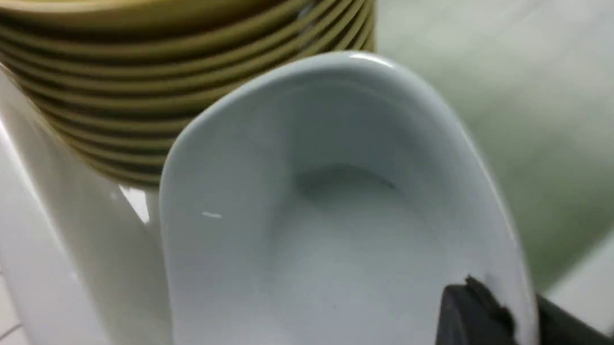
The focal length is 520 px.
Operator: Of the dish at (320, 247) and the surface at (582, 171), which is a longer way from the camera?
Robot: The surface at (582, 171)
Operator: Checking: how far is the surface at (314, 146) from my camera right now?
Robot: 15.0cm
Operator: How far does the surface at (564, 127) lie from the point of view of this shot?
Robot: 40.1cm
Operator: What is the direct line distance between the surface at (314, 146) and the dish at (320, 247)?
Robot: 3.1cm
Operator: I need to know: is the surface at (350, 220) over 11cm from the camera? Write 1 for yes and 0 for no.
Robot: 1
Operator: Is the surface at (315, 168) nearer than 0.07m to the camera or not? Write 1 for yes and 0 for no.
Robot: 0
